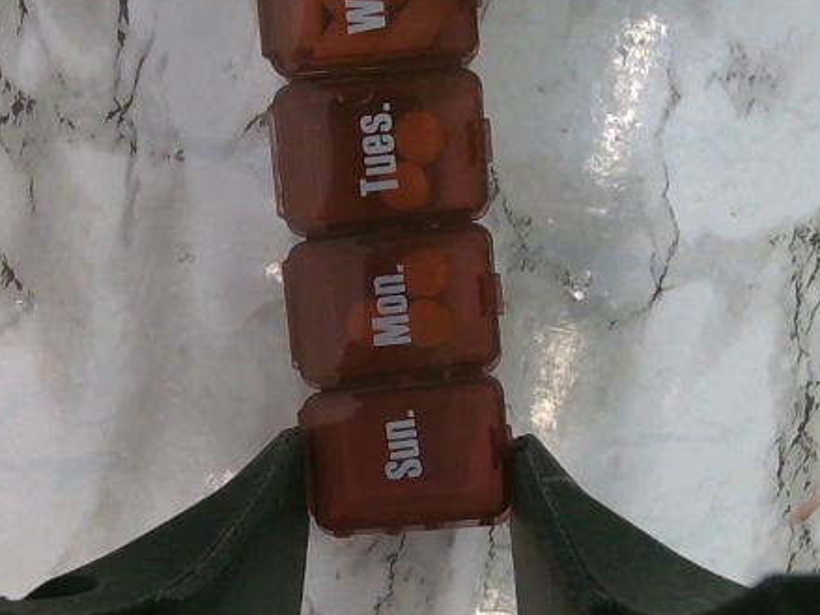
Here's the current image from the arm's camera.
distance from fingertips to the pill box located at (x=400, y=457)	0.3 inches
